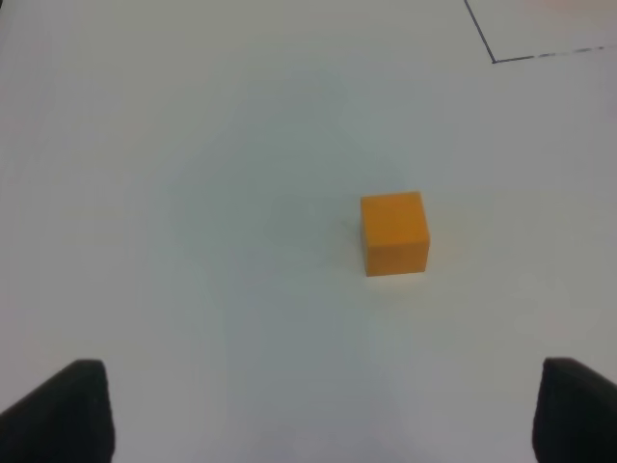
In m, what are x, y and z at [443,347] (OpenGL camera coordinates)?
(0.082, -0.072, -0.355)

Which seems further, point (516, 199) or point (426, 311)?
point (516, 199)

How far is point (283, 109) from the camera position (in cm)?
48.4

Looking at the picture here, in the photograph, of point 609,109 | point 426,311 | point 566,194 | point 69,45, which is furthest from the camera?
point 69,45

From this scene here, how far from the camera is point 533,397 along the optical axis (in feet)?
1.096

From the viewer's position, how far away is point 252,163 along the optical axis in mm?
452

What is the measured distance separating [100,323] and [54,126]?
196 mm

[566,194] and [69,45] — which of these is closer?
[566,194]

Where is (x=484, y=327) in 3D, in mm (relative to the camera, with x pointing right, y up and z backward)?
(108, -61, -361)

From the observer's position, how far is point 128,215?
430 millimetres

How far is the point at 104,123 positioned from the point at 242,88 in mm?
118

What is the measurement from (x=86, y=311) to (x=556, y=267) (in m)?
0.306

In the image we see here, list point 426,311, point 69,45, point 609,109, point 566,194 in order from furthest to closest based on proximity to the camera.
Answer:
1. point 69,45
2. point 609,109
3. point 566,194
4. point 426,311

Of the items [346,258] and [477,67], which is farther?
[477,67]

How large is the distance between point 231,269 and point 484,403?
0.179m

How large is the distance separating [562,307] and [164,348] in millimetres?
248

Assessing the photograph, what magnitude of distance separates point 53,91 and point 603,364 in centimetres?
47.2

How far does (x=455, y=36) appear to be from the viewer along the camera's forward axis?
521mm

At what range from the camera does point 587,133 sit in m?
0.443

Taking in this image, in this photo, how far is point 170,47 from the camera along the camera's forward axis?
0.540m

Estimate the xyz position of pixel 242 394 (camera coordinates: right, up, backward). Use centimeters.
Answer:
(-3.8, -9.8, -34.7)

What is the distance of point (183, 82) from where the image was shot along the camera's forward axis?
51.1 centimetres

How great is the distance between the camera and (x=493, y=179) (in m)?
0.425
